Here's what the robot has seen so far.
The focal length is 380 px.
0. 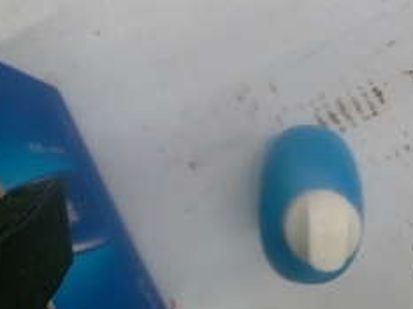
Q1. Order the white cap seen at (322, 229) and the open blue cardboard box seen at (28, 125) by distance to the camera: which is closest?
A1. The white cap

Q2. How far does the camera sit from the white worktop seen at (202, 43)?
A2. Approximately 35.9 centimeters

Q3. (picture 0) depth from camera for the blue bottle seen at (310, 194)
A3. Approximately 17.0 centimeters

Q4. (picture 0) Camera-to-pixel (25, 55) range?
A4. Approximately 37.3 centimeters

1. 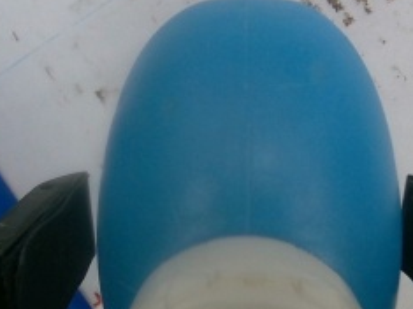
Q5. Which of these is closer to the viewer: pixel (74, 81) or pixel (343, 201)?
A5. Pixel (343, 201)

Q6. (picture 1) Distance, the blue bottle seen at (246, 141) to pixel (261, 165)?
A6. Approximately 0.6 centimeters

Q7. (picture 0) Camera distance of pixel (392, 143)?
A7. Approximately 34.5 centimeters

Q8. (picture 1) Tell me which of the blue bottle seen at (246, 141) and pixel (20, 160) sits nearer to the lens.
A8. The blue bottle seen at (246, 141)

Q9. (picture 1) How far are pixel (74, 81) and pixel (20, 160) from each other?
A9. Approximately 6.2 centimeters

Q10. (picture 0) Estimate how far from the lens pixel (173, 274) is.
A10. Approximately 35.9 centimeters

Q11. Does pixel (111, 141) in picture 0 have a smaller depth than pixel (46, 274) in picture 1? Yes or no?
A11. No

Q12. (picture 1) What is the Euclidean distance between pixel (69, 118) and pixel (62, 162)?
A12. Approximately 2.8 centimeters

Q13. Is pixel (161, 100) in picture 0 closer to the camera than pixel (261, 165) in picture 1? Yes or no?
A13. No

